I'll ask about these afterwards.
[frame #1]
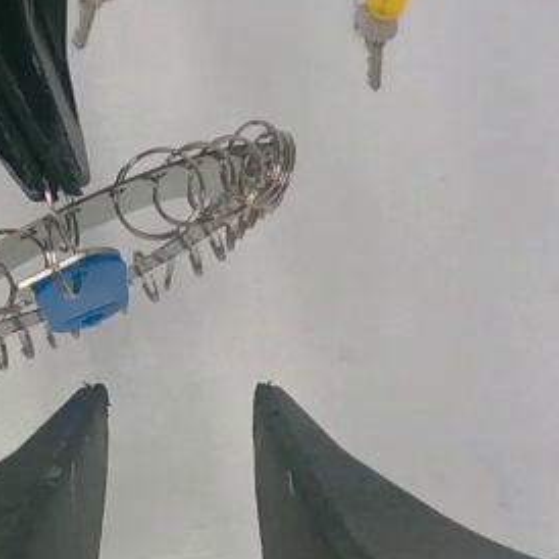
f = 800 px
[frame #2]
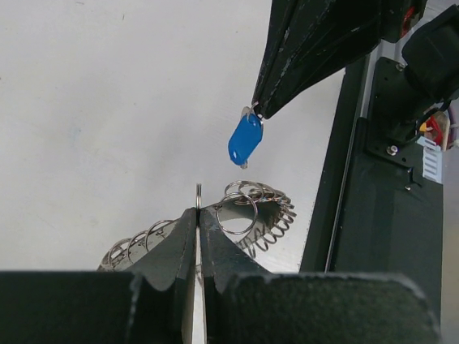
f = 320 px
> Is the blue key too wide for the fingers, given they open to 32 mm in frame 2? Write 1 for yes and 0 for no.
0
